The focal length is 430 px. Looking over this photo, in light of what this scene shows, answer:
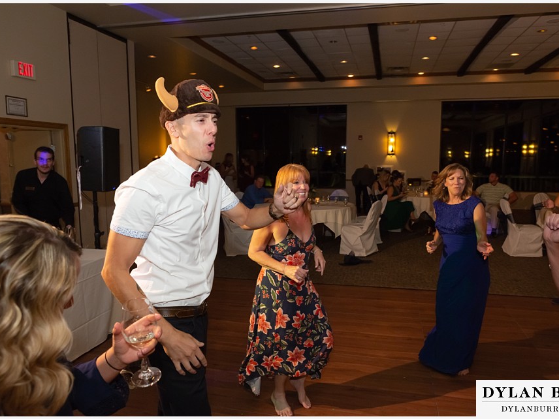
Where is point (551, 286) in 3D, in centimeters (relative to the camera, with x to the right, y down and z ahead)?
(339, 97, 526)

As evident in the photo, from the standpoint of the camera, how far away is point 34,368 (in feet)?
3.29

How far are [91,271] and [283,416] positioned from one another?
1876 mm

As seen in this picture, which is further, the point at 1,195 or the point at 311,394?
the point at 1,195

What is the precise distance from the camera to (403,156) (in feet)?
44.6

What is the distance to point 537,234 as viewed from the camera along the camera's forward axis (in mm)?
6826

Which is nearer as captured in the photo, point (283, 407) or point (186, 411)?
point (186, 411)

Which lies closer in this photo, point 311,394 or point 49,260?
point 49,260

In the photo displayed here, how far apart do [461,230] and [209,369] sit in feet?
7.27

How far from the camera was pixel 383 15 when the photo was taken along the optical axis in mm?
6366

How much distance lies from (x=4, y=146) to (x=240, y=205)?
501cm

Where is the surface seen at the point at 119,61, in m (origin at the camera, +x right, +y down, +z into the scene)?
(-2.70, -2.51, 7.37)

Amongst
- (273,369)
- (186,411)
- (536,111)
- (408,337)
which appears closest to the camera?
(186,411)

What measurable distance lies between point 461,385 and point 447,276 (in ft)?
2.57

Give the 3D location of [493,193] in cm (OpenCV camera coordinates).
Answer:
(461, -34, 912)

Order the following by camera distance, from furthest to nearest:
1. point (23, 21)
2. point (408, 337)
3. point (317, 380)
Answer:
point (23, 21)
point (408, 337)
point (317, 380)

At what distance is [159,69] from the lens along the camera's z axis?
10.1 metres

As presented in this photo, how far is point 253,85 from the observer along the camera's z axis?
12.6 metres

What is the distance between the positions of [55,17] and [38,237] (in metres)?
6.10

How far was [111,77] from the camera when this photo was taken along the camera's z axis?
719 centimetres

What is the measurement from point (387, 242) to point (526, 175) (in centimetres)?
759

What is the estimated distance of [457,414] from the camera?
2.72m

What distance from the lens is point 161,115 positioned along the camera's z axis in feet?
5.91
